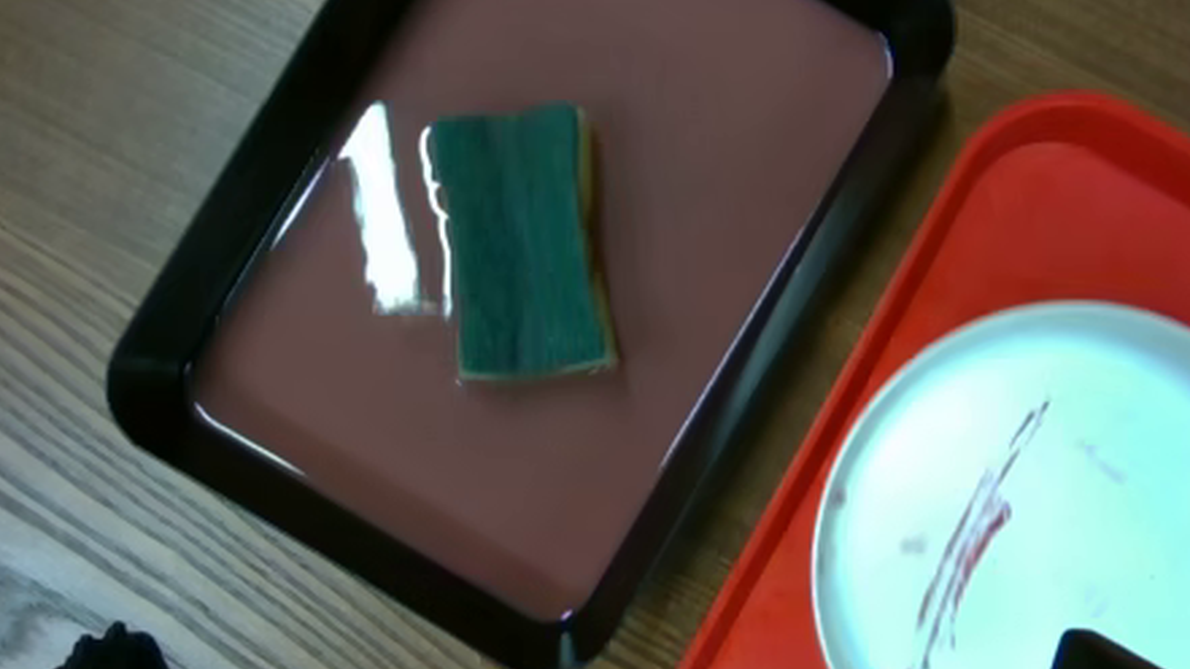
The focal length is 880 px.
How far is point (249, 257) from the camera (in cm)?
31.8
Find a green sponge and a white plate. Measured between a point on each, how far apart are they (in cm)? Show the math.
Green sponge: at (511, 163), depth ~ 29.4 cm
White plate: at (1075, 486), depth ~ 31.9 cm
Offset across the image ~ 23.2 cm
Depth offset = 31.9 - 29.4 = 2.5 cm
Straight-line distance = sqrt(offset across the image**2 + depth offset**2) = sqrt(23.2**2 + 2.5**2) = 23.3 cm
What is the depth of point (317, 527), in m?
0.305
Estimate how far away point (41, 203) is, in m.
0.322
